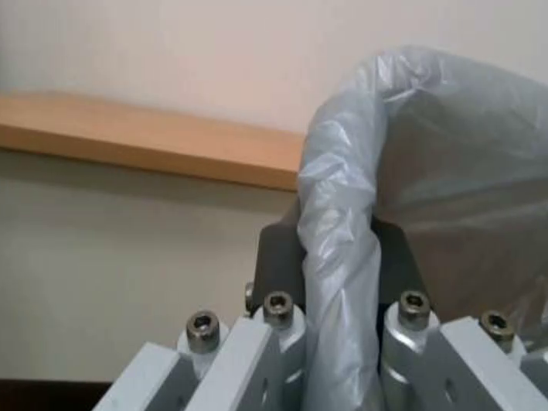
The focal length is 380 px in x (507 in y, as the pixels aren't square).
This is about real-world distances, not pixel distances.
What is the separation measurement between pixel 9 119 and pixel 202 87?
34.4 cm

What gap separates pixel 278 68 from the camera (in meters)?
0.628

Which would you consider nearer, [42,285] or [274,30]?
[42,285]

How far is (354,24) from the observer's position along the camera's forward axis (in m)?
0.633

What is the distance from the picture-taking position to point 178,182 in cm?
30.6

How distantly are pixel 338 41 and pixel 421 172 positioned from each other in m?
0.524

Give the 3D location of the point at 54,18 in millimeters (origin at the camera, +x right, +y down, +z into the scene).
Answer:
(-320, -205, 568)

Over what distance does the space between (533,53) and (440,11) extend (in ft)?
0.662

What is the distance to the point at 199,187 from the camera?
0.309 m

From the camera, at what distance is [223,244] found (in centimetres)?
32.3

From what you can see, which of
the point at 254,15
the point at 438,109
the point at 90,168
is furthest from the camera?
the point at 254,15

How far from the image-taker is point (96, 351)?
324 mm

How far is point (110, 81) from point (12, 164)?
1.094 feet

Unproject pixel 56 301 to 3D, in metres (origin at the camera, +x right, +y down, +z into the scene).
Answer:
(-0.175, 0.058, 0.312)

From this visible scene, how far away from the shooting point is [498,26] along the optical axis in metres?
0.668

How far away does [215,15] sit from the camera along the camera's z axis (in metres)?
0.600

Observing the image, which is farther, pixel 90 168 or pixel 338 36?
pixel 338 36
